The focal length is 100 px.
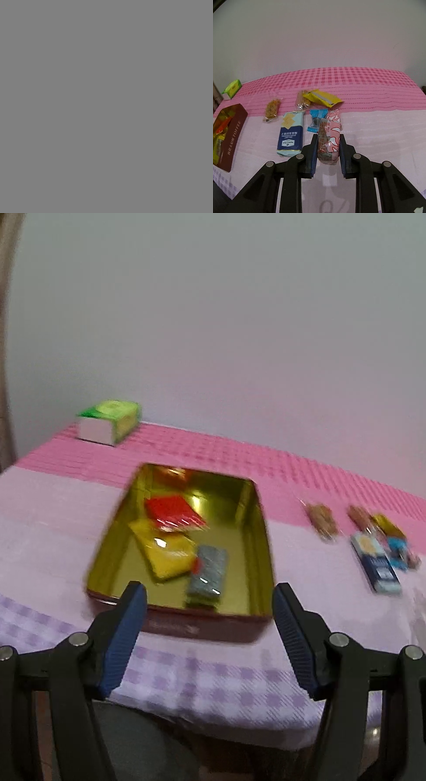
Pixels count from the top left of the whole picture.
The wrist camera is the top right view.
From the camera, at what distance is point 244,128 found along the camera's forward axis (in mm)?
265

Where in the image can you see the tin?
(228, 134)

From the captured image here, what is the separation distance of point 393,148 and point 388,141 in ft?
0.065

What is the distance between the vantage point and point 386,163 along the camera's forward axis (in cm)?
5.7

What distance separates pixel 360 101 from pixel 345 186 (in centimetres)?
22.5

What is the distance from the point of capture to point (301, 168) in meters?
0.067

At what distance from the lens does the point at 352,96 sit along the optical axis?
298 mm

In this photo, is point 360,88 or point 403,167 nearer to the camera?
point 403,167

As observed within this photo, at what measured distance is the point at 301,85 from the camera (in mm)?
381

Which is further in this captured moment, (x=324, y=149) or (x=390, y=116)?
(x=390, y=116)

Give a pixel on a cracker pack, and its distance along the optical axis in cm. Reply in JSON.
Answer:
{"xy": [291, 132], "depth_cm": 21.7}

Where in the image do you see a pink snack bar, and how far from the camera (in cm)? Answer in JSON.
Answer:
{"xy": [331, 139], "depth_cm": 10.1}

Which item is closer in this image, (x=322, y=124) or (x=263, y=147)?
(x=322, y=124)

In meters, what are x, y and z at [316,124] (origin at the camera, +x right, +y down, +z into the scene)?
(-0.008, 0.039, 0.225)

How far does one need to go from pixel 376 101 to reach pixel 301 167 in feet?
0.913

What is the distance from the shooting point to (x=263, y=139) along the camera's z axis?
231 mm

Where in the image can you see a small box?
(232, 88)

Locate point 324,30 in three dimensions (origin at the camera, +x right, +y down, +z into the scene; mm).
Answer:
(15, -327, 346)

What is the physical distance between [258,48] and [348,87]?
50.2cm

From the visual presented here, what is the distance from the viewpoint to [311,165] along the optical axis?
0.226 feet

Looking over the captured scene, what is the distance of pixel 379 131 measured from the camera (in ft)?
0.664
